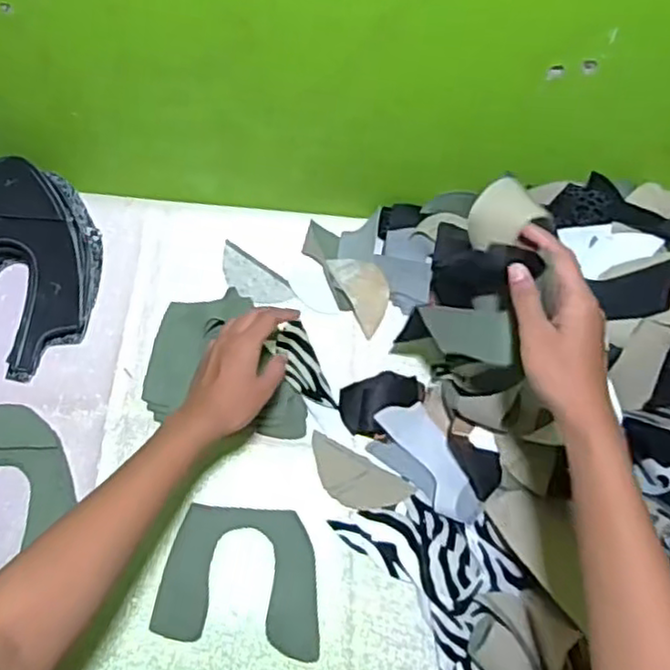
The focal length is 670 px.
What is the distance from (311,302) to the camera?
2.563 feet

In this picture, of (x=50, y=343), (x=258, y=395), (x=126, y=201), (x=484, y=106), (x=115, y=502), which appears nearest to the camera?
(x=115, y=502)

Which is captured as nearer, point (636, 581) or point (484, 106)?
point (636, 581)

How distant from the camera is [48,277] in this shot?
69.5 cm

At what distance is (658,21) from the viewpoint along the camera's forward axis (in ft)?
1.824

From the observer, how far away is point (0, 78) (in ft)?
2.031

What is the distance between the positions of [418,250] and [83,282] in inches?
15.07

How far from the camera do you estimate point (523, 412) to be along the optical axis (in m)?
0.700

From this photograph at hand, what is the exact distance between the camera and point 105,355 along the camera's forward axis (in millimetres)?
731

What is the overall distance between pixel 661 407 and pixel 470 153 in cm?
30.4

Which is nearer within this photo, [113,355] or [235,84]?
[235,84]

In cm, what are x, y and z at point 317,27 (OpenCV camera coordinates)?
(-1.6, -26.7, 55.5)

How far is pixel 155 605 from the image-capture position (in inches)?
25.67

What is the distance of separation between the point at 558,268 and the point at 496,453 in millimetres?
236

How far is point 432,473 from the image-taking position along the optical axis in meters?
0.720

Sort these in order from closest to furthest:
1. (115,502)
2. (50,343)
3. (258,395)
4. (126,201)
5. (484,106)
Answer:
(115,502), (258,395), (484,106), (50,343), (126,201)

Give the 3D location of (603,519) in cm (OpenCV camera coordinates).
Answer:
(15.7, 10.7, 46.7)

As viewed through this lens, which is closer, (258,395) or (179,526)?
(258,395)

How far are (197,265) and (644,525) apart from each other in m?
0.517

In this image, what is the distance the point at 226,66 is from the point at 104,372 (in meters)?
0.357

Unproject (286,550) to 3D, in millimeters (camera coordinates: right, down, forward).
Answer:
(-54, 203, 686)

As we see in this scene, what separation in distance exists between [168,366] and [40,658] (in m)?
0.368

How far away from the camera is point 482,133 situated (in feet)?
2.256
